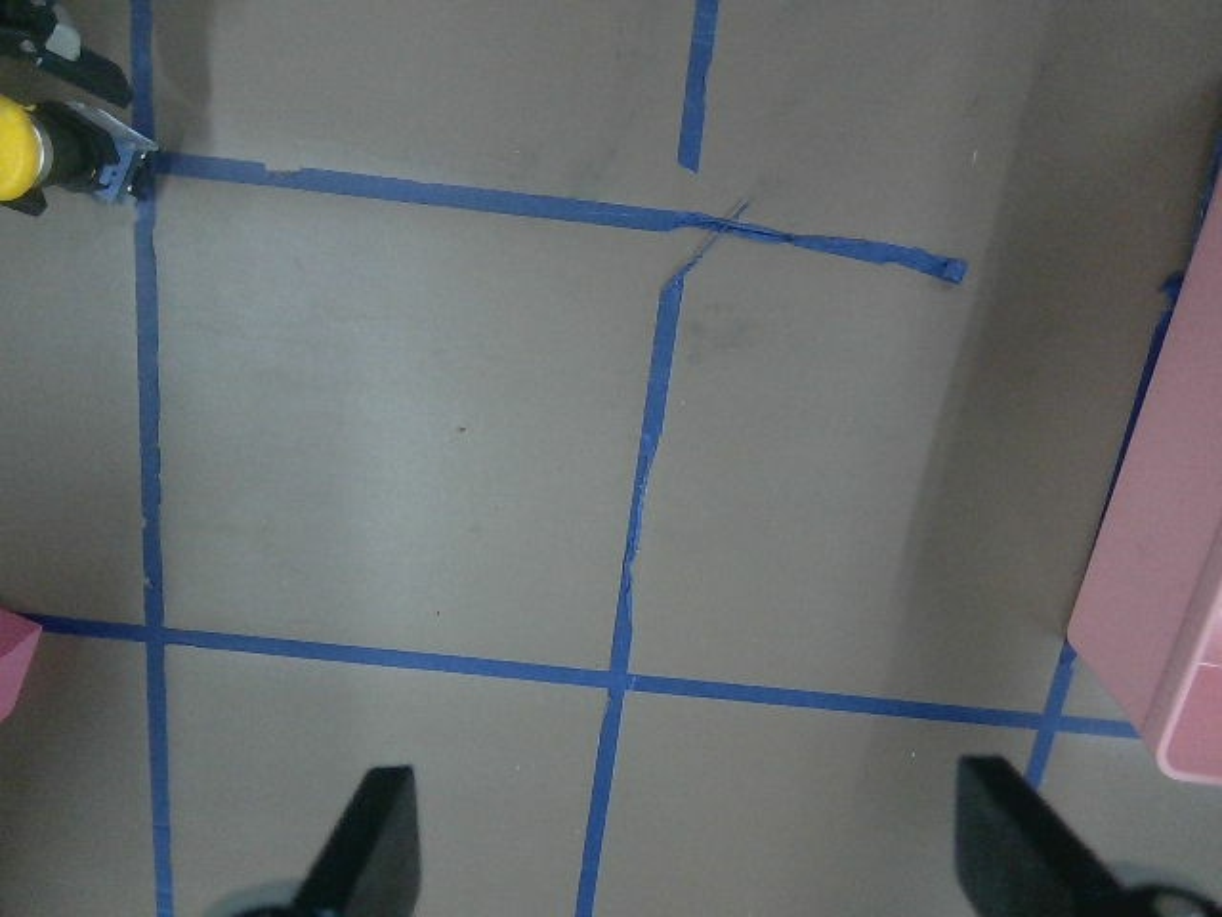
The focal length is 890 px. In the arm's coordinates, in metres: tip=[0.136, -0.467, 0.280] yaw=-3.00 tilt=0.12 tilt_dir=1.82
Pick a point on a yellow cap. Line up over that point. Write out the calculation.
Yellow cap: at (20, 138)
Spot straight below the gripper: (635, 452)
Error right in the picture ≈ -0.222 m
Error up in the picture ≈ 0.143 m
Picture right, in the arm's axes = (cos(yaw), sin(yaw)) = (cos(-3.00), sin(-3.00)) = (-0.990, -0.141)
Picture up, in the arm's axes = (-sin(yaw), cos(yaw)) = (0.141, -0.990)
Move = error right * picture right + error up * picture up = -0.222 * (-0.990, -0.141) + 0.143 * (0.141, -0.990) = (0.240, -0.110) m
Goal = tip + move = (0.136, -0.467) + (0.240, -0.110) = (0.376, -0.577) m
Length of the move = sqrt(0.240^2 + (-0.110)^2) = 0.264 m
Lined up before moving (within 0.02 m)? 0.264 >= 0.02, so no
